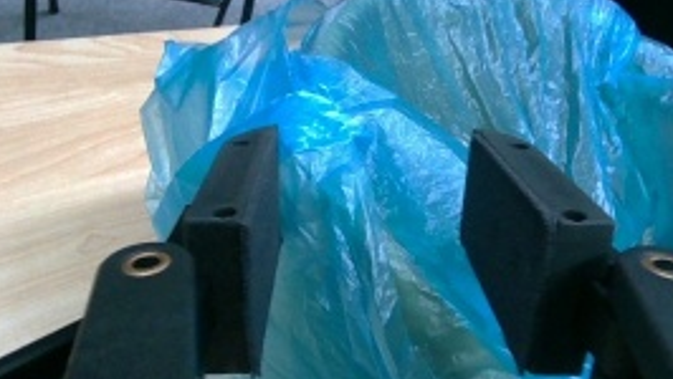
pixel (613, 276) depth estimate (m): 0.072
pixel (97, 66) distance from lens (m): 0.407
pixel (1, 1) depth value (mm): 1349
